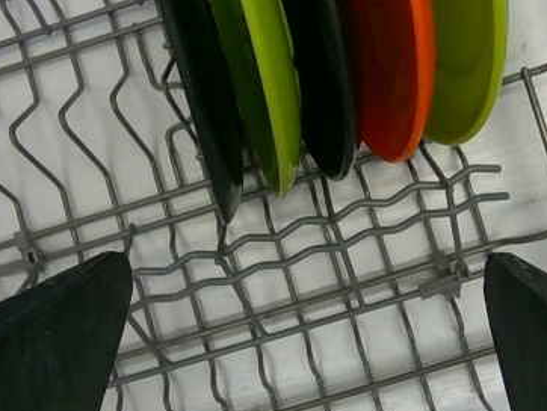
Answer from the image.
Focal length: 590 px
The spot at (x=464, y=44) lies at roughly 22.6 centimeters from the camera.
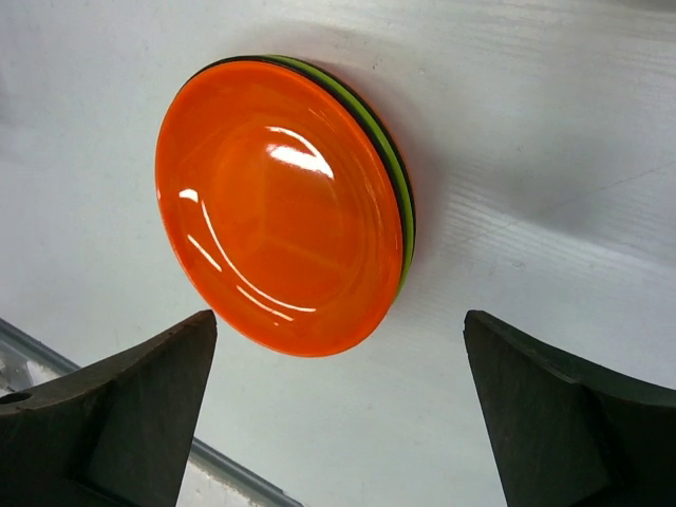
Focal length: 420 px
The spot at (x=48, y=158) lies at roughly 33.7 centimeters from the camera.
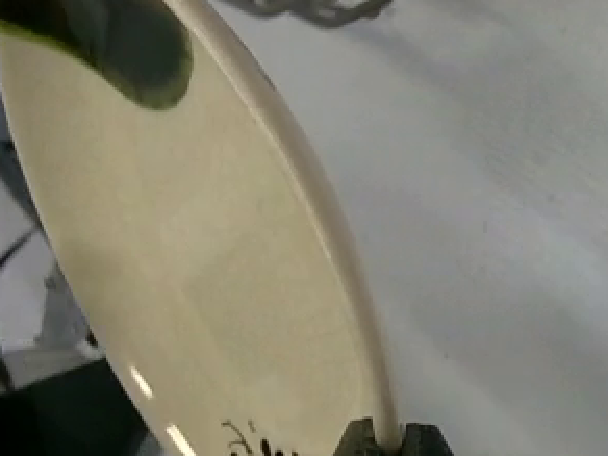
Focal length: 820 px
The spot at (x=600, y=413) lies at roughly 31.7 centimeters from the camera.
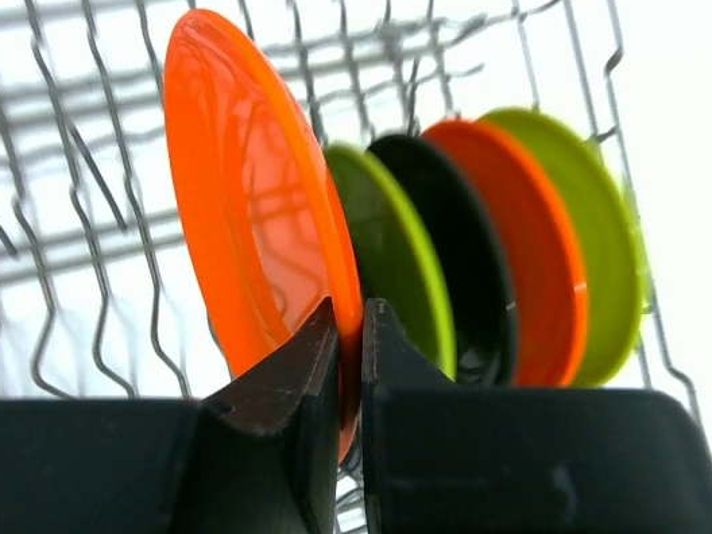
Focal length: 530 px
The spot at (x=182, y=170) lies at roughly 22.0 centimeters from the camera.
